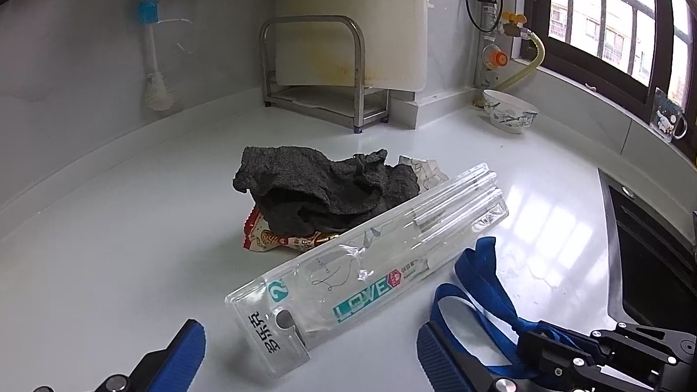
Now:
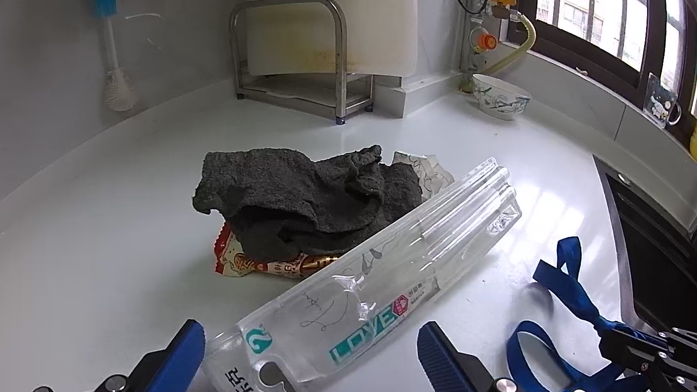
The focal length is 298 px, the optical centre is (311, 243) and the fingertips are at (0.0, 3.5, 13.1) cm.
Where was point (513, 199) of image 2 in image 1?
[500, 199]
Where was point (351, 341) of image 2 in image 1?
[352, 302]
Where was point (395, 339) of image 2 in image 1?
[389, 306]
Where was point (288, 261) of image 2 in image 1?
[305, 237]
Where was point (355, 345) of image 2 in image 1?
[355, 306]
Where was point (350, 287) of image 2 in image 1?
[353, 254]
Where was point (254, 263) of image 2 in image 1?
[277, 238]
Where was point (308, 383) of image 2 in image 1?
[315, 333]
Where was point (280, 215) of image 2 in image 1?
[300, 197]
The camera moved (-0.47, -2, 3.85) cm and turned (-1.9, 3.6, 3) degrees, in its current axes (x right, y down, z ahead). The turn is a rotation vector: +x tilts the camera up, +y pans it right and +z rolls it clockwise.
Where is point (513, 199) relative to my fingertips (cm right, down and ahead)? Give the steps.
Same point in image 1: (500, 199)
Lens distortion: too large to triangulate
Depth ≈ 18.7 cm
Right of the camera ≈ 15.3 cm
Down from the camera ≈ -3.4 cm
From the fingertips = (right, down, depth) - fingertips = (15.3, -3.4, 18.7) - (0.0, 3.5, 13.1) = (15.3, -6.9, 5.6) cm
Is that point where the fingertips would close? no
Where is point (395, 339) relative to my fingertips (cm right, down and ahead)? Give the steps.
Same point in image 1: (389, 306)
Lens distortion: small
Without the rotation = (389, 306) rotated by (1.9, -3.6, -3) degrees = (372, 291)
Shift in y = 291 - 339 = -48 px
Pixels from centre = 291 - 243 = 48 px
Depth = (focal length · move down - pixels from centre · move ahead) / shift = (298 · (-2) - 48 · 3.85) / (-48) = (-596 - 184.8) / (-48) = -780.8 / (-48) = 16.3 cm
Right of the camera ≈ 4.9 cm
Down from the camera ≈ 5.6 cm
From the fingertips = (right, down, depth) - fingertips = (4.9, 5.6, 16.3) - (0.0, 3.5, 13.1) = (4.9, 2.1, 3.2) cm
Is that point where the fingertips would close? no
